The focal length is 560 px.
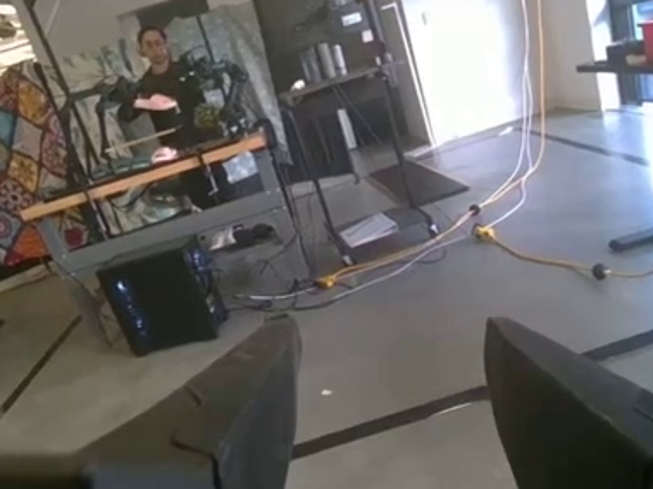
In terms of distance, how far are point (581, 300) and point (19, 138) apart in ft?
15.950

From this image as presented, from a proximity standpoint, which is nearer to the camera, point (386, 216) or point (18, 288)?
point (386, 216)

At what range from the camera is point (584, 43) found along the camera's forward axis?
4.486 meters

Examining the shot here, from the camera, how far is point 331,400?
6.429ft

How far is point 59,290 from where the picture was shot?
4581mm

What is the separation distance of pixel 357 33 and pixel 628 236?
1597mm

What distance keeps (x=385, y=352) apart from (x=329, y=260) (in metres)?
1.036

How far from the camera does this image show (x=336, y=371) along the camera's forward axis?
212.4 cm

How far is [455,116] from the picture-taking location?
5.043 metres

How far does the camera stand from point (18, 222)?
524.9 cm

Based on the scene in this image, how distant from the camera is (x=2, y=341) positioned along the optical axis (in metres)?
3.770

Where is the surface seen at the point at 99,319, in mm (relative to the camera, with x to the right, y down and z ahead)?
(-1246, 412, 3120)

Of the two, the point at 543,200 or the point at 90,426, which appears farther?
the point at 543,200

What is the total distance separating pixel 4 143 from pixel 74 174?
2.565 metres

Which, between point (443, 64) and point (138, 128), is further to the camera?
point (443, 64)

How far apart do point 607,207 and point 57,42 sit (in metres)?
4.445

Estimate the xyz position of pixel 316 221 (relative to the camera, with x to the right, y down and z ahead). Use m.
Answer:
(-0.062, -0.150, 3.663)

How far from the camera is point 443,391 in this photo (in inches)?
71.07

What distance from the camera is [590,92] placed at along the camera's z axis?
4.622 metres

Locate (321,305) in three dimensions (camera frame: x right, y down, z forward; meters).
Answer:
(-0.022, 0.297, 2.728)

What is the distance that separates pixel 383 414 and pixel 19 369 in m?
2.371

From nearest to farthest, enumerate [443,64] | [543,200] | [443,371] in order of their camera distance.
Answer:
[443,371] → [543,200] → [443,64]

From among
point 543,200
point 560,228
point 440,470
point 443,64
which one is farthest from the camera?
point 443,64
